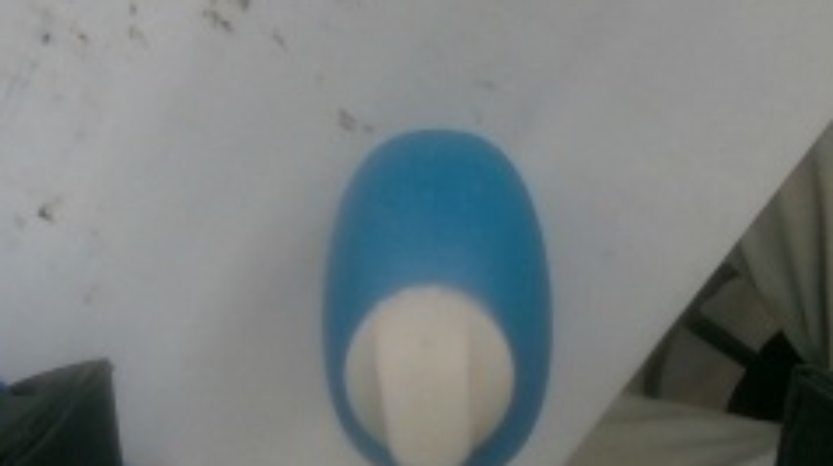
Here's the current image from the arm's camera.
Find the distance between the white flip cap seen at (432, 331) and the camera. 14.3 centimeters
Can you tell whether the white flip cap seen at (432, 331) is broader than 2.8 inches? No
